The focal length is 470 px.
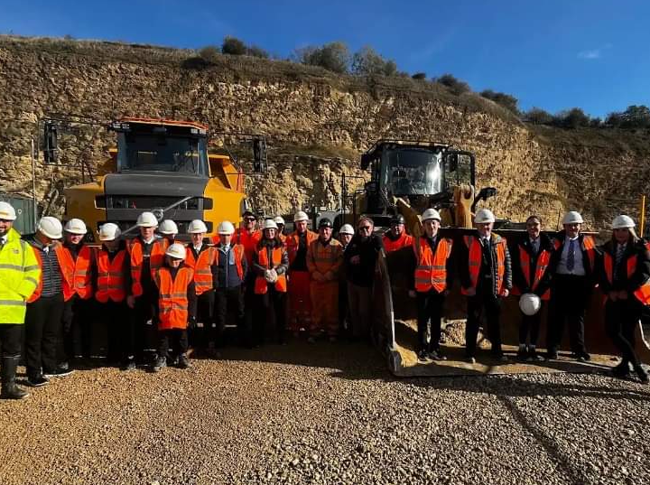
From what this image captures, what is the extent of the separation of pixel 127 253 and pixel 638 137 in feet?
131

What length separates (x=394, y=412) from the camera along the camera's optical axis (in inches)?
161

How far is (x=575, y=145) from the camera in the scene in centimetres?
3309

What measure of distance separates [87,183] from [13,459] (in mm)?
6009

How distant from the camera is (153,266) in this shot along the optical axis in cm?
538

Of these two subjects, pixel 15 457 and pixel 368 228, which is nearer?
pixel 15 457

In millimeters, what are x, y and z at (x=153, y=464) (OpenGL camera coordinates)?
(-1193, -1550, -3335)

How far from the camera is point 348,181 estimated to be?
25866mm

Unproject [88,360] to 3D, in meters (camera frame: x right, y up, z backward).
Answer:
(-2.86, -1.44, -5.87)

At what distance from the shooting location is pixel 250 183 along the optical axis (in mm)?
24204

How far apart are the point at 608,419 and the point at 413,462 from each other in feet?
6.29

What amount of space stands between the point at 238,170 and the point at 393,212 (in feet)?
10.5

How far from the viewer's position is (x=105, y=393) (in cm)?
476

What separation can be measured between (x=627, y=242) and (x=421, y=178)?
5267 mm

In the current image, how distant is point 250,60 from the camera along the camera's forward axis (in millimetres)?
29533

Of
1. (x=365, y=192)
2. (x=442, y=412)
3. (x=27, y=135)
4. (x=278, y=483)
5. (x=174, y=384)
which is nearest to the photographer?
(x=278, y=483)

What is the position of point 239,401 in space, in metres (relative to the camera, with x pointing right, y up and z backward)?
(-0.79, -1.49, -4.44)

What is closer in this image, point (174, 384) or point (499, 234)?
point (174, 384)

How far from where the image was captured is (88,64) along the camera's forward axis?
2650 cm

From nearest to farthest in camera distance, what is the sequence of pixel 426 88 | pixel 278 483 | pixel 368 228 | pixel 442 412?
1. pixel 278 483
2. pixel 442 412
3. pixel 368 228
4. pixel 426 88

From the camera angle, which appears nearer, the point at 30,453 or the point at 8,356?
the point at 30,453

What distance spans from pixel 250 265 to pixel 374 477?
359 centimetres

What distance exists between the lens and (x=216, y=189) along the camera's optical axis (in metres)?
8.24
